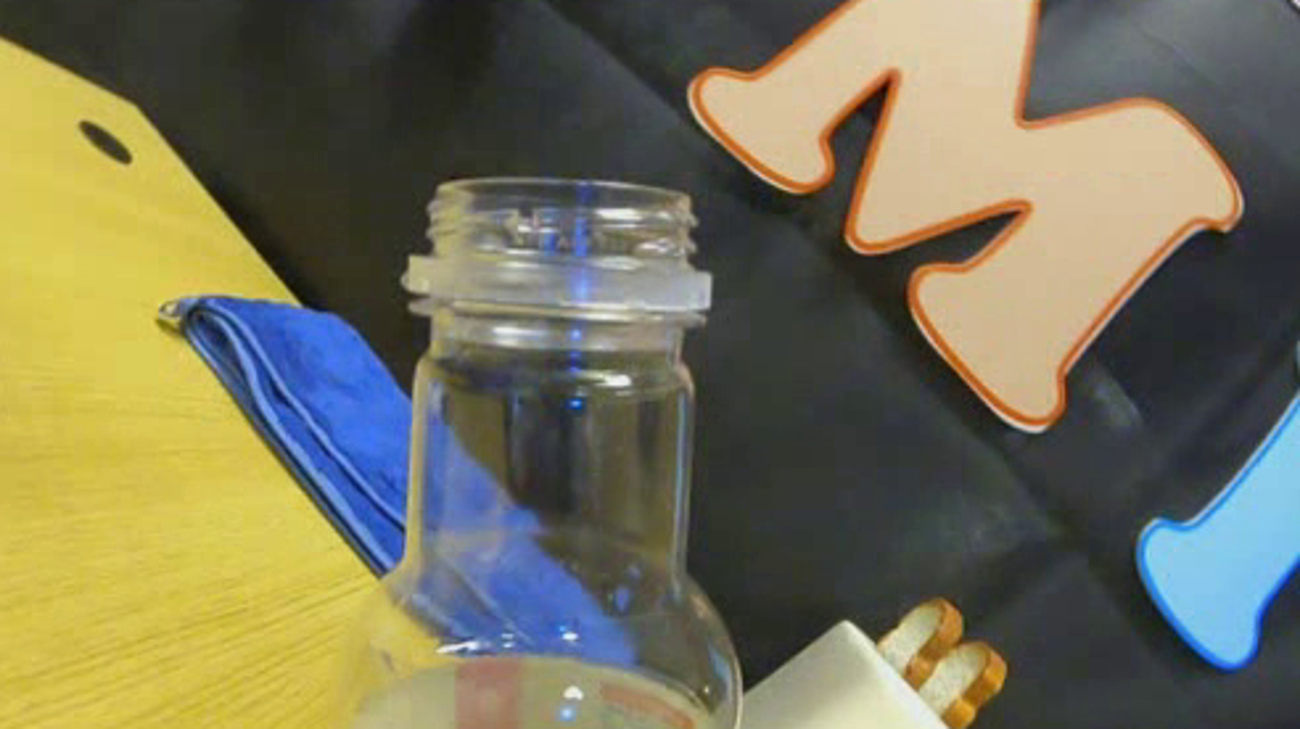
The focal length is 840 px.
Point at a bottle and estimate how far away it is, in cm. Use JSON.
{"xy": [545, 664], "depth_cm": 8.8}
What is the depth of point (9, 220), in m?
0.373
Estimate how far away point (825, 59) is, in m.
0.507
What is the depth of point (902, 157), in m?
0.500
